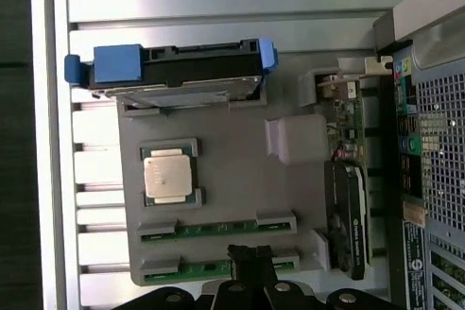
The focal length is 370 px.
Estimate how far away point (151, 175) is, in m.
0.343
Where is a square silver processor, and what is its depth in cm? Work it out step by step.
Location: (167, 170)
Edges: (166, 149), (169, 202)
Apparent span = √((169 − 166)² + (202 − 149)²) = 53 px
True span ≈ 4.9 cm
Distance = focal length × true span ÷ apparent span = 370 × 4.9 ÷ 53 = 34.2 cm
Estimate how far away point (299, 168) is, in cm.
35.9
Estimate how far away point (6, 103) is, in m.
1.216
